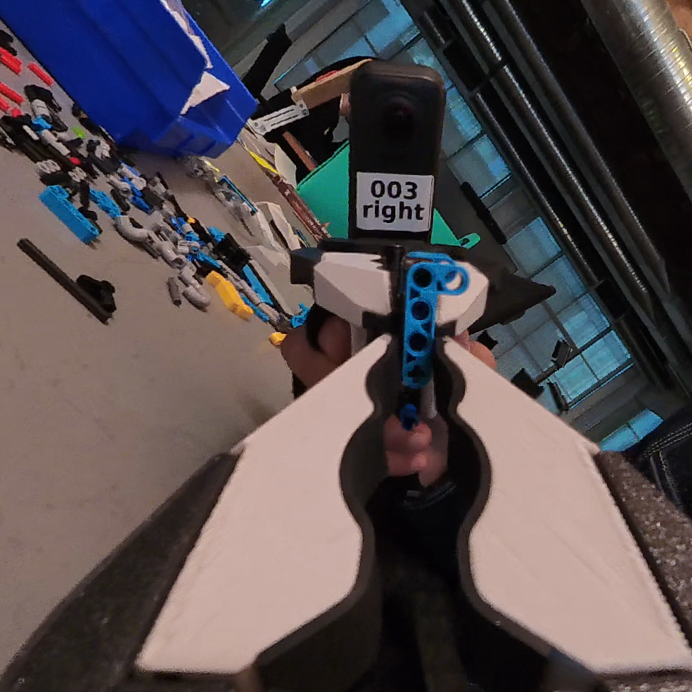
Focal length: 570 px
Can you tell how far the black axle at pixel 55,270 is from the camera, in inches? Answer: 11.2 inches
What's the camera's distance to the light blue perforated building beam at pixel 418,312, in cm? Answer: 14.4 centimetres
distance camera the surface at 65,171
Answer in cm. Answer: 37.7 centimetres
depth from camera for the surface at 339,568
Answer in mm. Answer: 73 millimetres
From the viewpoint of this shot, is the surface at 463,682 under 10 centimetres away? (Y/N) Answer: N
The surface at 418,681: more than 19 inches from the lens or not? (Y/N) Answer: N
